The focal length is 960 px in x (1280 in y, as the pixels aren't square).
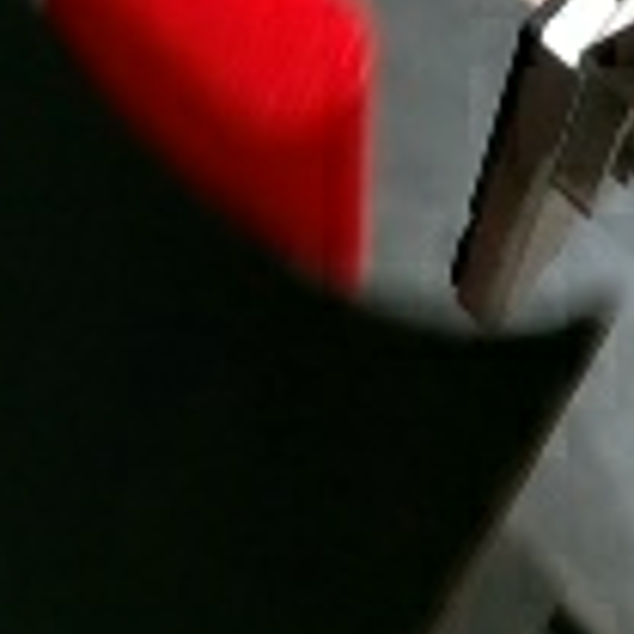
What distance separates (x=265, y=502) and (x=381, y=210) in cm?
28.6

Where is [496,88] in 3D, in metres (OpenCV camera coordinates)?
(0.080, -0.077, 0.435)

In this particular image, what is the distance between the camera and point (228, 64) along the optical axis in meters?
0.111

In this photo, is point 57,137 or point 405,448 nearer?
point 405,448

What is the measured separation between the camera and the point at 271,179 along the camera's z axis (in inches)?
4.36

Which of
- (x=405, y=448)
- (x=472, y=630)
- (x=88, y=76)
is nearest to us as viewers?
(x=405, y=448)

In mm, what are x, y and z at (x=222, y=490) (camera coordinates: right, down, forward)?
(-11, 15, 111)

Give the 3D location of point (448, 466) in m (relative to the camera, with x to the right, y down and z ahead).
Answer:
(0.013, 0.011, 0.101)

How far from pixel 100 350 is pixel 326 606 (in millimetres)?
37

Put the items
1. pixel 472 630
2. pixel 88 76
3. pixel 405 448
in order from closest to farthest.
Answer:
1. pixel 405 448
2. pixel 88 76
3. pixel 472 630

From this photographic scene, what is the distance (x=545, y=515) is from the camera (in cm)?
32.9

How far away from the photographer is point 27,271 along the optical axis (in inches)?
4.94

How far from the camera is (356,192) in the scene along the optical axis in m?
0.118

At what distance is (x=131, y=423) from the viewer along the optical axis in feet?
0.384

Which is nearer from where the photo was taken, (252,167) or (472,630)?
(252,167)

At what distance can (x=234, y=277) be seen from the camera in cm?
11.2

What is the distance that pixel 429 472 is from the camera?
0.333 ft

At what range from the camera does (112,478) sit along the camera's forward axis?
11.8cm

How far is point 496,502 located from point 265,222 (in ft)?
0.117

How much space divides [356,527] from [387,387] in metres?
0.012

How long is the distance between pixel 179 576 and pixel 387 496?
27 mm

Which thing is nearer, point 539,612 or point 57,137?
point 57,137

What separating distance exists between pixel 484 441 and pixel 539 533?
0.777 ft
